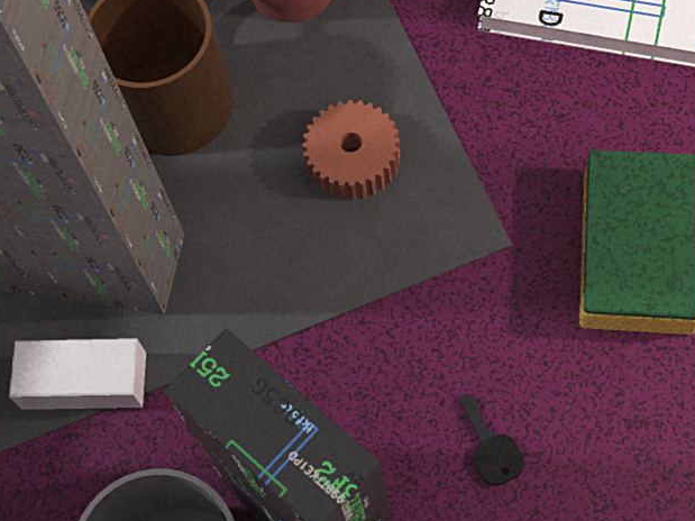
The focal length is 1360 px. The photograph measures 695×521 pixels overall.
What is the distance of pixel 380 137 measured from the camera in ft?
2.613

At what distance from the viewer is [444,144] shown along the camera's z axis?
813mm

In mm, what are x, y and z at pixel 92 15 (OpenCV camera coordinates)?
(-144, -139, 771)

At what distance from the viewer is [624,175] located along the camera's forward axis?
2.511 feet

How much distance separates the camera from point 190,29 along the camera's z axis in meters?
0.818

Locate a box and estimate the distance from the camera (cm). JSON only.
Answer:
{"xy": [289, 464], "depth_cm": 55.3}

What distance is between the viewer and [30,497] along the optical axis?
29.44 inches

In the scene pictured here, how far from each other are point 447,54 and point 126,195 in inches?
9.93

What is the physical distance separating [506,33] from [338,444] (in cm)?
37.3

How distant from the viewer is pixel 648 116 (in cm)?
81.2

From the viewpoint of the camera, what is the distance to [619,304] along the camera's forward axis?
2.412 ft

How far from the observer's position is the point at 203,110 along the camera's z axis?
2.604 feet

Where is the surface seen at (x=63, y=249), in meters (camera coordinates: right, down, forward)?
(-0.149, -0.006, 0.715)

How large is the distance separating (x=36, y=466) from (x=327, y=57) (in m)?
0.302

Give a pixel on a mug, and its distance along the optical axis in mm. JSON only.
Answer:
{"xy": [156, 48], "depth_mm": 840}

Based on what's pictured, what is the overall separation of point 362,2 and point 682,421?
1.071 ft

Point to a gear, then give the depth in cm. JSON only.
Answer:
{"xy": [357, 164], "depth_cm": 79.1}
